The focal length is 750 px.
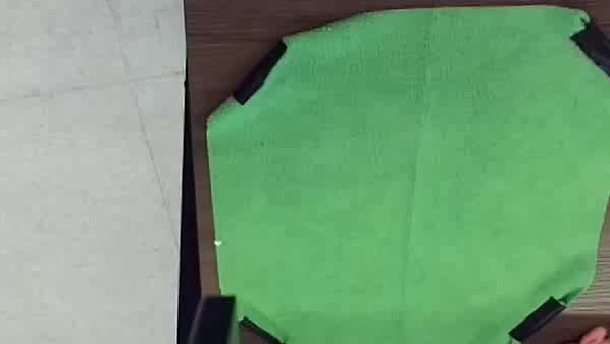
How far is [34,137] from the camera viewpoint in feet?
4.49

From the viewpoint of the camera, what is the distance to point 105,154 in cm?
138.8

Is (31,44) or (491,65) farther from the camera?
(31,44)

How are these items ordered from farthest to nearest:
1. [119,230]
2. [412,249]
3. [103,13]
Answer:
[119,230]
[103,13]
[412,249]

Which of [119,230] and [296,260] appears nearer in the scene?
[296,260]

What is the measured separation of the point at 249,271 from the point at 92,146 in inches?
33.81

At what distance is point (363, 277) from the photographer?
602 millimetres

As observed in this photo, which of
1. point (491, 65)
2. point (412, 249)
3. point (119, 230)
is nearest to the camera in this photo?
point (491, 65)

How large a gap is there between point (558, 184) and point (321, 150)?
7.11 inches

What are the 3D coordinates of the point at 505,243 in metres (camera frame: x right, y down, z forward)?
(0.159, 0.057, 0.586)

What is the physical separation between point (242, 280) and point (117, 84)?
803 millimetres

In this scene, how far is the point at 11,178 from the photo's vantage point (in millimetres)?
1409

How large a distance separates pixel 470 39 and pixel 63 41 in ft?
3.07

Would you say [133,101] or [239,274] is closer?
[239,274]

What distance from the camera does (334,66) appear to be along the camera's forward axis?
1.696 ft

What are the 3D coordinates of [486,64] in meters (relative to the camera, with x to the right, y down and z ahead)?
(0.124, -0.073, 0.518)

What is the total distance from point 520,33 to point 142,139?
38.19 inches

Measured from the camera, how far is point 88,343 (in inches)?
63.50

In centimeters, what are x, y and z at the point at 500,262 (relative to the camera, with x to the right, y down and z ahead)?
(15.7, 7.3, 59.5)

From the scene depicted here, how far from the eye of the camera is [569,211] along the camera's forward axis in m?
0.57

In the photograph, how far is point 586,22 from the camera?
0.51 m

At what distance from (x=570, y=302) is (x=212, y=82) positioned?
13.66 inches

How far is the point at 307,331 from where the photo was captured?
2.070 feet
